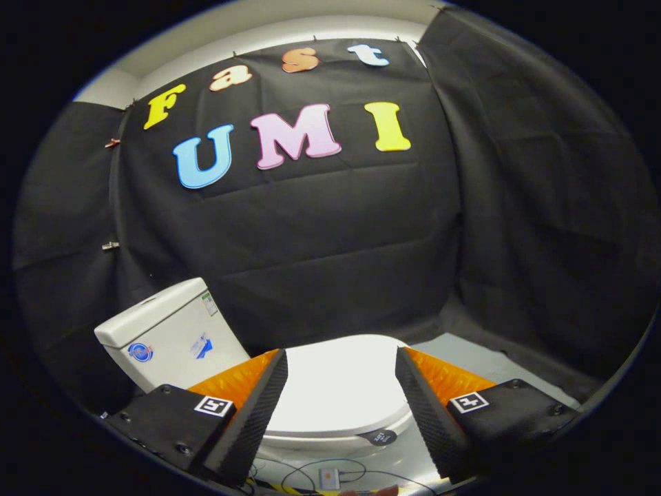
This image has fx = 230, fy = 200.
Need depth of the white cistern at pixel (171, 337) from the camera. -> I'd estimate 0.331 metres.
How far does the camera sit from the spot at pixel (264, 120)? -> Roughly 0.827 metres.
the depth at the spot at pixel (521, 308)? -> About 0.667 metres from the camera.
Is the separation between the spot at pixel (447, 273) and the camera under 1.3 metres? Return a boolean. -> True
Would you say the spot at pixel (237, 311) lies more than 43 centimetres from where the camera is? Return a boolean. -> True
